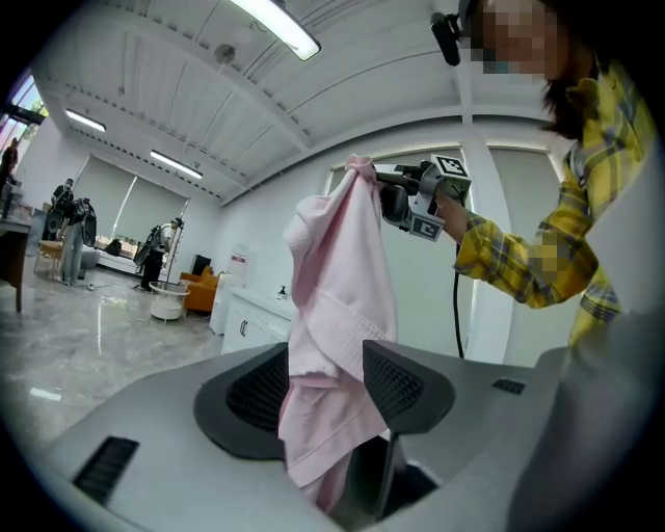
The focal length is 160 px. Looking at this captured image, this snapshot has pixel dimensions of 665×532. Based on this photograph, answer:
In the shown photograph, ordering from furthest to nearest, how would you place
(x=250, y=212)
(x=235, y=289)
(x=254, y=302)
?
(x=250, y=212) > (x=235, y=289) > (x=254, y=302)

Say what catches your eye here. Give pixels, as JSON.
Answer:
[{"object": "cloth", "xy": [338, 280]}]

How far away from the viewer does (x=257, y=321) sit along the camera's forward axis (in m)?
1.010

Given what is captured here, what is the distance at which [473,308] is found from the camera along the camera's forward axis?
83.7cm

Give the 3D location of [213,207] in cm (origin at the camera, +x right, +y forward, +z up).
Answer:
(-336.1, 382.2, 172.0)

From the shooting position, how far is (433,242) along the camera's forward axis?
1095 mm

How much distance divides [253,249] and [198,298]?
4.087 feet

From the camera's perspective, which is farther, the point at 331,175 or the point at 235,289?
the point at 331,175

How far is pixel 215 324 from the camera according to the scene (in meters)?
1.841

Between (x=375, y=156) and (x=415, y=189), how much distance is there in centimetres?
177.0

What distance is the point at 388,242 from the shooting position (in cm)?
131.0

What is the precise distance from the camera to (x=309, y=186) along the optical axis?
190.6 cm

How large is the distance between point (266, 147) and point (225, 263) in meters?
2.328

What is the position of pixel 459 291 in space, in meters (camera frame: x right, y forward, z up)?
(0.925, 0.916, -0.180)

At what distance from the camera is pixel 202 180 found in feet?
10.254

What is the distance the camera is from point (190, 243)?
3434mm

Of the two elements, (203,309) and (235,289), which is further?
(203,309)

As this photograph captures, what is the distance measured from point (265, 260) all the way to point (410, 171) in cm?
203.5
